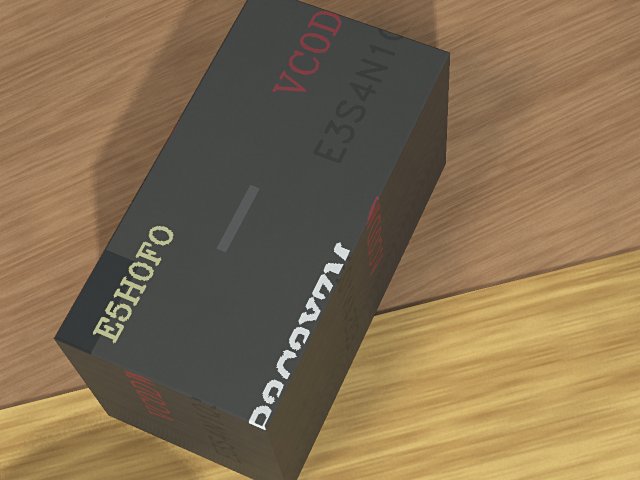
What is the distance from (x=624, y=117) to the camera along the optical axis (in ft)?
1.58

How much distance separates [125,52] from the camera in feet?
1.67

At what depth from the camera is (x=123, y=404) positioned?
41.6 cm

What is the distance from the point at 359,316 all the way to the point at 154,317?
8.0 centimetres

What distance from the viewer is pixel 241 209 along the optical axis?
0.39 m

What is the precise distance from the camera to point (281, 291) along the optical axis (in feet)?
1.24

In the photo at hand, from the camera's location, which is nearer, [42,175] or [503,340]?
[503,340]

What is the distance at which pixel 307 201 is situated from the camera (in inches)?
15.34

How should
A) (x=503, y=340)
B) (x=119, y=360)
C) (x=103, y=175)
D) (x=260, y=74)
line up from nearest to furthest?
(x=119, y=360), (x=260, y=74), (x=503, y=340), (x=103, y=175)

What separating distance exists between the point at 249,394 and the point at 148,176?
0.08 metres

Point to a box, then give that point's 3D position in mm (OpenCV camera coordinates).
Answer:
(264,237), at (-16, -1, 385)

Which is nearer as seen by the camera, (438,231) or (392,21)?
(438,231)

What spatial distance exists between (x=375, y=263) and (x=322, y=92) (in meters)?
0.06

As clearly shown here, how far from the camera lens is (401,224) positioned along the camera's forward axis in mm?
438

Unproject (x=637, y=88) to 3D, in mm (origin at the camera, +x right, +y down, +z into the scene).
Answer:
(119, -57, 487)

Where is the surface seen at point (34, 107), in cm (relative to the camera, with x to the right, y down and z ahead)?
(-11.1, -5.1, 50.2)

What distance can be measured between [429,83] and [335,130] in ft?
0.11

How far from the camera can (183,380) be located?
368mm
